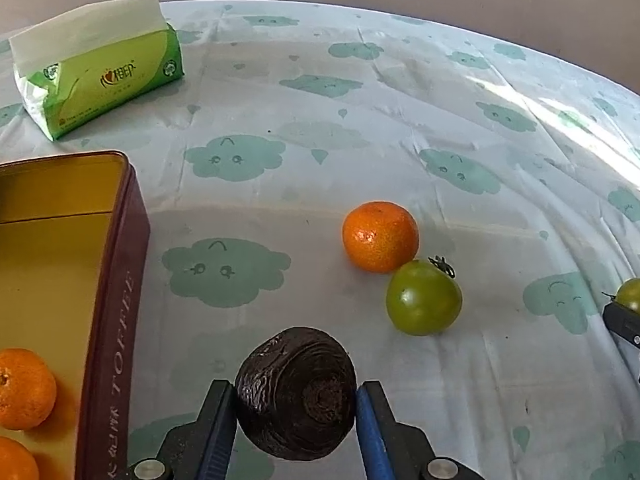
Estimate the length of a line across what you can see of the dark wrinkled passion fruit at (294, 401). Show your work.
True size ≈ 4.1 cm
Edge pixels: (294, 327), (294, 461)
Apparent size = 461 - 327 = 134 px
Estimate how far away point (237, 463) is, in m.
0.16
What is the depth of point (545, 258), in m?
0.24
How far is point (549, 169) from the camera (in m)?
0.29
